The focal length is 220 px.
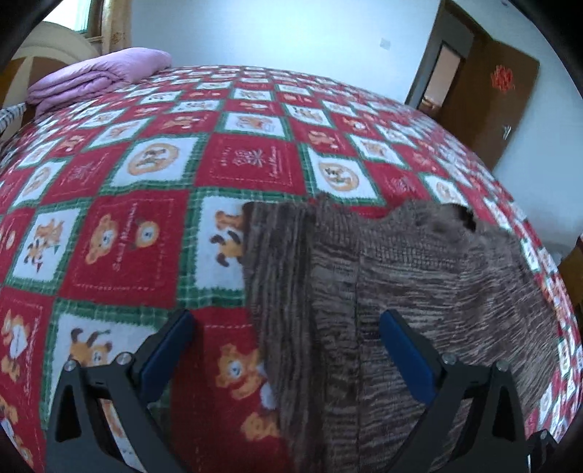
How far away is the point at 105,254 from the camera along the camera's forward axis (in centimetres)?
11.4

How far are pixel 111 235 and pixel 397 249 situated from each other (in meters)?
0.21

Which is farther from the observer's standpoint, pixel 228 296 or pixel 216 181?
pixel 216 181

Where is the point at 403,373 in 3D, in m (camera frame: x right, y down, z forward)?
(0.050, 0.052, 0.073)

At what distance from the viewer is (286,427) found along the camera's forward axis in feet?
0.25

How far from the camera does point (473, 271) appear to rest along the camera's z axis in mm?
157

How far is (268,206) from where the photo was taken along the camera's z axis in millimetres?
148

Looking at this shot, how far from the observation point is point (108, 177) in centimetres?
15.5

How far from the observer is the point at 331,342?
0.11 metres

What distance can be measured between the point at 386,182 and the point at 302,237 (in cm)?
16.8

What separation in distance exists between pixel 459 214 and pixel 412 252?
14.9 cm

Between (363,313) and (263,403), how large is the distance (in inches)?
2.86

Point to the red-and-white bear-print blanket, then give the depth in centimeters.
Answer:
(128,237), 12.5 centimeters

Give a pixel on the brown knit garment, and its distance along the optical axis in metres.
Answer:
(401, 291), 0.132 metres

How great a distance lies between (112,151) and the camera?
18.0cm

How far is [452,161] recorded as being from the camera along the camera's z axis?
39.7 cm

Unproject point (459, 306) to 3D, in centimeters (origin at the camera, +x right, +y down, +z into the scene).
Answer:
(14.3, 4.8, 13.7)

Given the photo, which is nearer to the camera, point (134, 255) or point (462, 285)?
point (134, 255)
